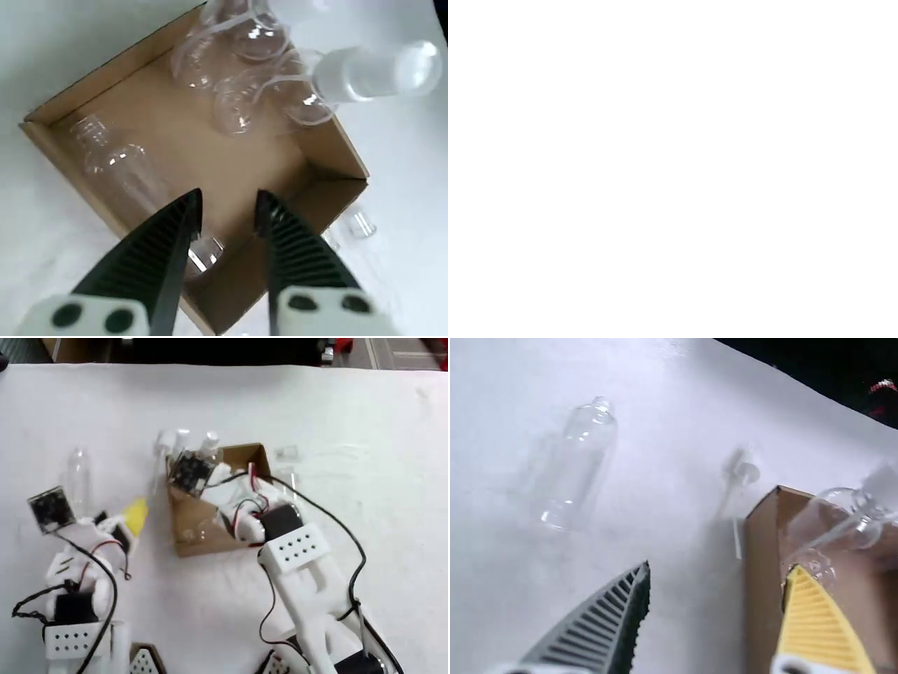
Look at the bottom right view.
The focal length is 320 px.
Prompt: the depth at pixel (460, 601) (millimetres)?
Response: 181mm

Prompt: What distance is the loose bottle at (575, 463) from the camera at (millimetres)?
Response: 252mm

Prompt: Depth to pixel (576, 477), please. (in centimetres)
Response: 24.6cm

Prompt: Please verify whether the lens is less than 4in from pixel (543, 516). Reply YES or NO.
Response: NO

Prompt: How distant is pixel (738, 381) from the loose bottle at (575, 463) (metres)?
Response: 0.235m

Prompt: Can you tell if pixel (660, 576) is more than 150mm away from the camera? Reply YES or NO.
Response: YES

